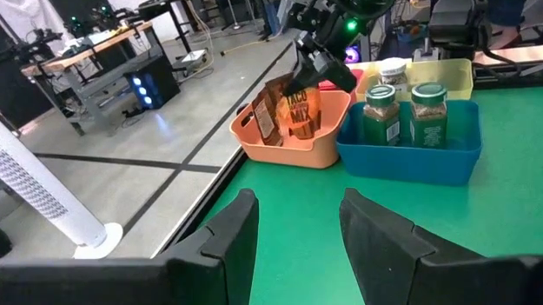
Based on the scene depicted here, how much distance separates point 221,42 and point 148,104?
2325mm

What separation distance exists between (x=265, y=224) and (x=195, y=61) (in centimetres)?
437.8

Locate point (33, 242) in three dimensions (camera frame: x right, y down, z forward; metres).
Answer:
(-1.823, 0.686, 2.128)

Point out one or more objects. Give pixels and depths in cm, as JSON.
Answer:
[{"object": "orange-brown spice packet", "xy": [301, 110], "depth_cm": 47.4}]

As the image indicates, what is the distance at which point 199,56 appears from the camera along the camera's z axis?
445.9cm

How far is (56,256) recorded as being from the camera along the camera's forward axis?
190.9 cm

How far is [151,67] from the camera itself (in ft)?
11.280

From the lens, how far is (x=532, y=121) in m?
0.457

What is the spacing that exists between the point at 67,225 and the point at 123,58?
2.649 m

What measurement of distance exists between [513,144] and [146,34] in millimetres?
4053

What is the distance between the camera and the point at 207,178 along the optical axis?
6.944 ft

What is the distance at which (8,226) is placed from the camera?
7.916 feet

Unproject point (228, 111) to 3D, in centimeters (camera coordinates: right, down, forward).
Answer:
(-44.6, -42.7, 295.6)

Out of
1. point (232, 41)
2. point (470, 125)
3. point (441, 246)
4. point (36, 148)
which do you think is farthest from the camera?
point (232, 41)

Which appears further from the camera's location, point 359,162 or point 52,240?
point 52,240

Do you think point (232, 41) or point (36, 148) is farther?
point (232, 41)

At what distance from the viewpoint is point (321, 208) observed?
0.430 m

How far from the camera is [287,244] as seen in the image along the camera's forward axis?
391 mm
